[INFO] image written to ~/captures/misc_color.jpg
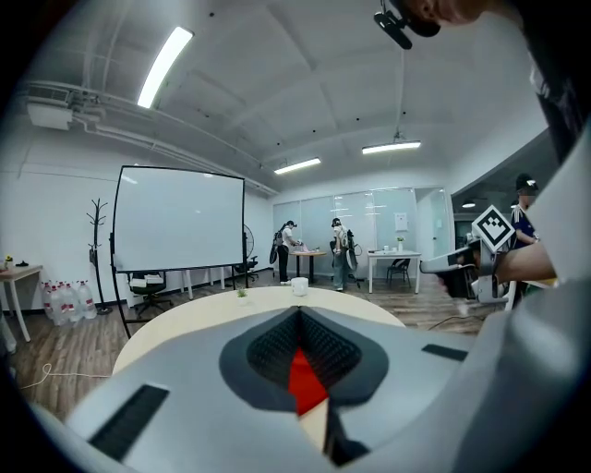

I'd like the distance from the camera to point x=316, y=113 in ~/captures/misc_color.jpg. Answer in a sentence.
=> The distance from the camera to point x=316, y=113 in ~/captures/misc_color.jpg is 2.39 m.
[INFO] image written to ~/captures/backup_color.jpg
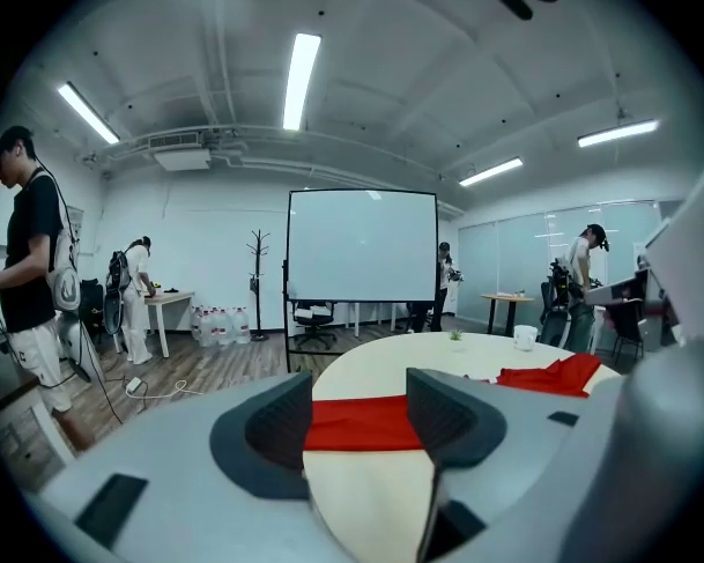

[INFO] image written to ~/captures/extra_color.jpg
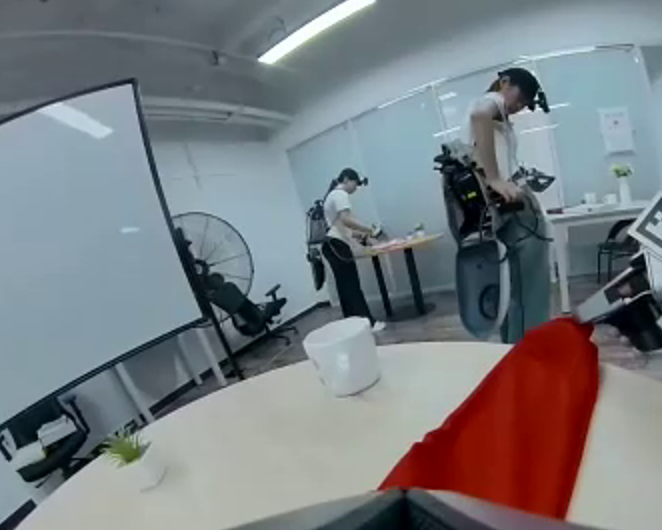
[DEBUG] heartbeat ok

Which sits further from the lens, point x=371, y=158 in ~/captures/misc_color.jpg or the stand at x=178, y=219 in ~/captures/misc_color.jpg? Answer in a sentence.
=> Seen from the camera, of the stand at x=178, y=219 in ~/captures/misc_color.jpg and point x=371, y=158 in ~/captures/misc_color.jpg the further one is point x=371, y=158 in ~/captures/misc_color.jpg.
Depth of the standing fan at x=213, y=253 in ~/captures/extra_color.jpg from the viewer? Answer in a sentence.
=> The estimated depth of the standing fan at x=213, y=253 in ~/captures/extra_color.jpg from the camera is 2.19 m.
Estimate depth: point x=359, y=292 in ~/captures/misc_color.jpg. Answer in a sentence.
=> From where the picture was taken, point x=359, y=292 in ~/captures/misc_color.jpg is about 2.55 m away.
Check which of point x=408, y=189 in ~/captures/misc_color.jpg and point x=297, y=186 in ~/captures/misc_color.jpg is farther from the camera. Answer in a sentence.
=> Between point x=408, y=189 in ~/captures/misc_color.jpg and point x=297, y=186 in ~/captures/misc_color.jpg, the more distant from the lens is point x=297, y=186 in ~/captures/misc_color.jpg.
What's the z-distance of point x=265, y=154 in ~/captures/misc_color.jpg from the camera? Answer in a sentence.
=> The range from the camera to point x=265, y=154 in ~/captures/misc_color.jpg is 3.74 m.
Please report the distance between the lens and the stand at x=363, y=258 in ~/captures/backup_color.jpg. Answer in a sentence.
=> The distance between the lens and the stand at x=363, y=258 in ~/captures/backup_color.jpg is 1.31 m.
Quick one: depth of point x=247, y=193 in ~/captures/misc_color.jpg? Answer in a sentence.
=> The estimated depth of point x=247, y=193 in ~/captures/misc_color.jpg from the camera is 4.13 m.
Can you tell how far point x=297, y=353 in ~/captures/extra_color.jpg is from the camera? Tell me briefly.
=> The depth at point x=297, y=353 in ~/captures/extra_color.jpg is 2.93 m.
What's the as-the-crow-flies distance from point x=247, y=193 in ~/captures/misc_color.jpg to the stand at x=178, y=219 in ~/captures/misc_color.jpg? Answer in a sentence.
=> distance from point x=247, y=193 in ~/captures/misc_color.jpg to the stand at x=178, y=219 in ~/captures/misc_color.jpg is roughly 3.43 m
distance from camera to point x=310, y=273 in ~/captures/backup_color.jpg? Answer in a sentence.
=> By my estimate, point x=310, y=273 in ~/captures/backup_color.jpg is 1.32 m from the camera.
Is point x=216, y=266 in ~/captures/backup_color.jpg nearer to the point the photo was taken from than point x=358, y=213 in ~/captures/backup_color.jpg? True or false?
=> False
